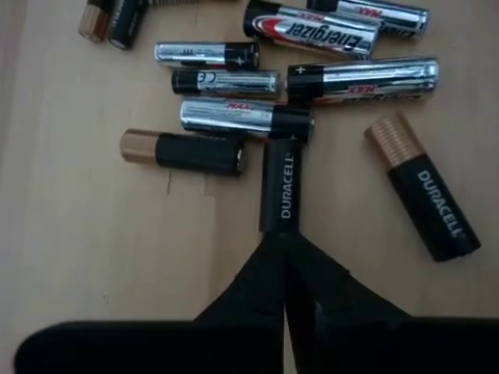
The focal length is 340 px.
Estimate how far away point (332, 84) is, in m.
0.118
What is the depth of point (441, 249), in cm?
10.3
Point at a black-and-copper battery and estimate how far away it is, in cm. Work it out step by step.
Location: (446, 233)
Edges: (381, 118), (459, 255)
Apparent size = √((459 - 381)² + (255 - 118)²) = 158 px
True size ≈ 4.9 cm
Distance from the camera = focal length × true size / apparent size = 340 × 4.9 / 158 = 10.5 cm
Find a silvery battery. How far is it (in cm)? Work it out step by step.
Location: (215, 115)
Edges: (180, 112), (313, 124)
Apparent size = √((313 - 180)² + (124 - 112)²) = 134 px
True size ≈ 5.1 cm
Distance from the camera = focal length × true size / apparent size = 340 × 5.1 / 134 = 12.9 cm
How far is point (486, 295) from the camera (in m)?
0.105
